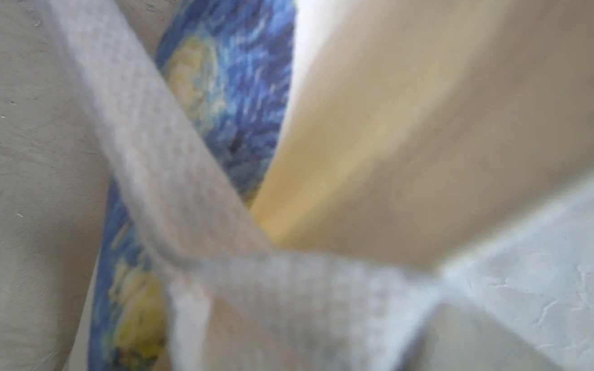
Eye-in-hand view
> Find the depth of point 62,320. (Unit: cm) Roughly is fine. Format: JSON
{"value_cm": 14}
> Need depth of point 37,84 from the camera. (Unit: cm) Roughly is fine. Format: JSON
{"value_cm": 15}
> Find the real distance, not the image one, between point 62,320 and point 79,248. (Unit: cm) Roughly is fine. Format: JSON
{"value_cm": 3}
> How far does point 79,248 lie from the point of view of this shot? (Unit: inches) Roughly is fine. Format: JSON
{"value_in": 6}
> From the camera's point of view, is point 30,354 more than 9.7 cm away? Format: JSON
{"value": true}
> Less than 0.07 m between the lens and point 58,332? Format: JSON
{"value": false}
